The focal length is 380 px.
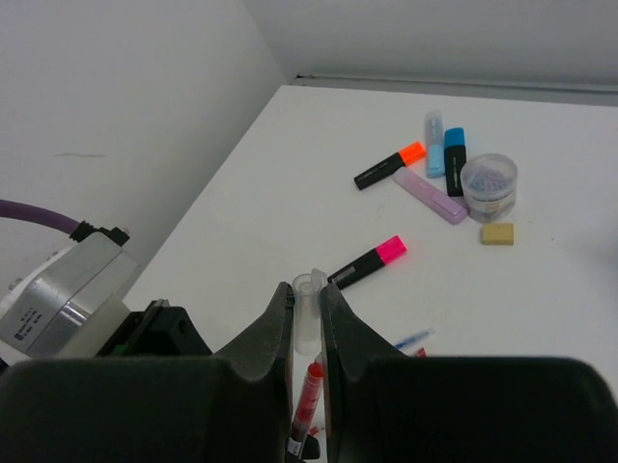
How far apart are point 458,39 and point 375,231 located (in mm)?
336

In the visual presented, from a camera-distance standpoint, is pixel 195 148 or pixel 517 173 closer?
pixel 517 173

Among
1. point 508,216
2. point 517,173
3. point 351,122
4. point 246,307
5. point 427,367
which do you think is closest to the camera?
point 427,367

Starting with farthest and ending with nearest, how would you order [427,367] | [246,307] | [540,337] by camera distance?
[246,307], [540,337], [427,367]

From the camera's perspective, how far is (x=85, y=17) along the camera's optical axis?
0.57m

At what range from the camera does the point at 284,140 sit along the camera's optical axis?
2.245ft

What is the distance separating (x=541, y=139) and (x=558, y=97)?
97 mm

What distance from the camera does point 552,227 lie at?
41.0cm

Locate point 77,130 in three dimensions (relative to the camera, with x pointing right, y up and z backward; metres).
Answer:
(-0.380, 0.167, -0.605)

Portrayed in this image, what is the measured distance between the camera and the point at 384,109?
61.8 centimetres

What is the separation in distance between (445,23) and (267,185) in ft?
1.21

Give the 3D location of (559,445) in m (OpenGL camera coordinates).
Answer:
(0.019, -0.017, -0.030)

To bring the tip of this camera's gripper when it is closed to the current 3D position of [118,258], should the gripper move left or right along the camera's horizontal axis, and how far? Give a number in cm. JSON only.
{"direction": "left", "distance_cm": 8.2}

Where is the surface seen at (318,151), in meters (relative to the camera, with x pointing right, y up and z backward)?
(0.007, 0.137, -0.630)

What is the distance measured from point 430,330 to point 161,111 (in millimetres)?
601

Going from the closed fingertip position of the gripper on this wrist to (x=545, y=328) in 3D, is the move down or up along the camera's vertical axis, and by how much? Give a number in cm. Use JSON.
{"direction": "down", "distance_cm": 6.8}

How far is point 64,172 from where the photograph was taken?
1.990 feet

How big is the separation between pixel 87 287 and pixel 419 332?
13.54 inches

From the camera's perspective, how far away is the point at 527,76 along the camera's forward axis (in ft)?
1.84

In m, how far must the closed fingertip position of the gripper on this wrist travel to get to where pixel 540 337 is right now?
0.32

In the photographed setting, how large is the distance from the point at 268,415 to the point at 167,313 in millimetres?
163

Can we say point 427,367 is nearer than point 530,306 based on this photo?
Yes

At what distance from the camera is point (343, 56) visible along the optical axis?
736 millimetres

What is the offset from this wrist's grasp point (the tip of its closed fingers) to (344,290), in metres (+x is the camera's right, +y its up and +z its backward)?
(0.040, -0.047, -0.327)

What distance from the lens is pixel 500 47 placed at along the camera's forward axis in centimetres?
55.2

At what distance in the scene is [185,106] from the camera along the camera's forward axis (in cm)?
73.4

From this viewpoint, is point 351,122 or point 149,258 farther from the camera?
point 149,258
